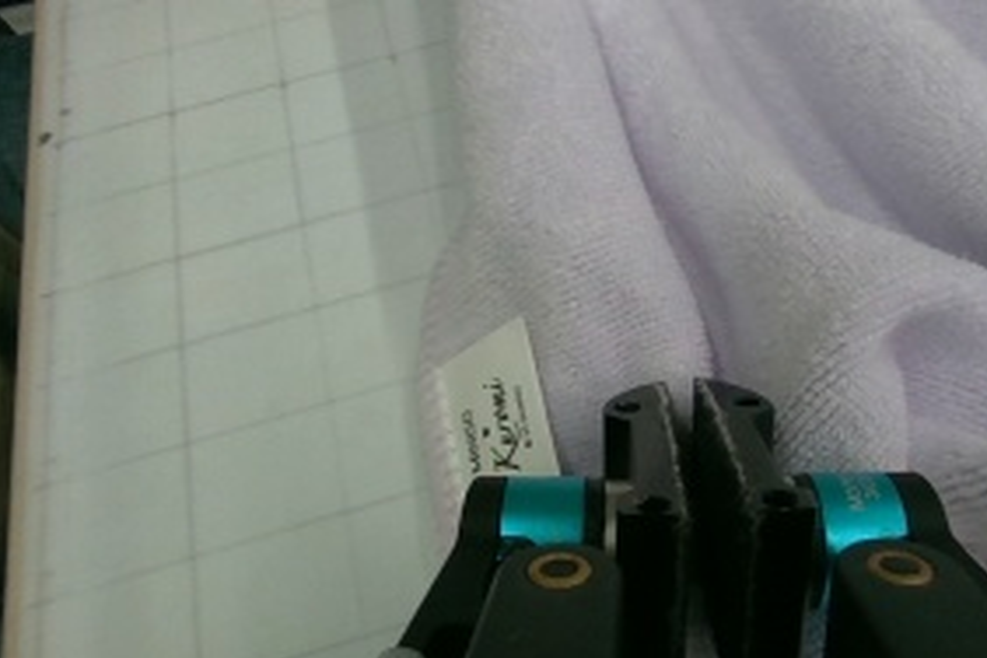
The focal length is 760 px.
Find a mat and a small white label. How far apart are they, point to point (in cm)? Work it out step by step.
Mat: at (211, 264), depth ≈ 13.7 cm
Small white label: at (495, 425), depth ≈ 10.0 cm
Offset across the image ≈ 6.4 cm
Depth offset = 13.7 − 10.0 = 3.7 cm
Total distance = √(offset across the image² + depth offset²) = √(6.4² + 3.7²) = 7.4 cm
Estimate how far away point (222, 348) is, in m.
0.129
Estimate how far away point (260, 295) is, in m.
0.134
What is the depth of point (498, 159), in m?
0.137
